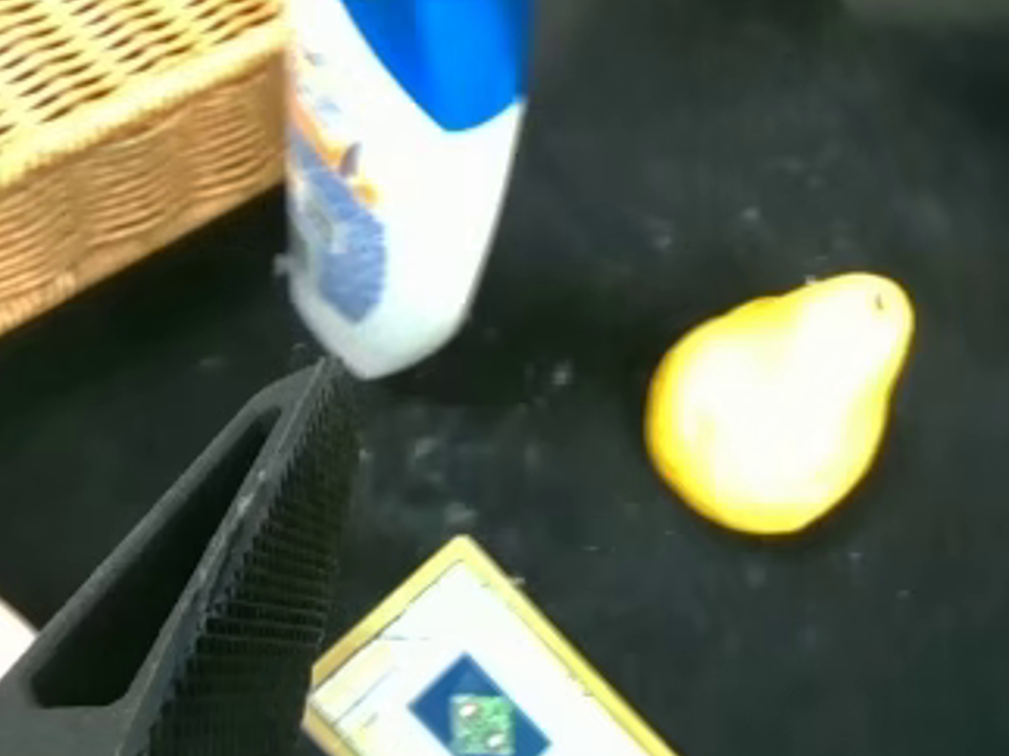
Operator: gripper aperture needed for the pear near (773, 382)?
Robot: roughly 65 mm
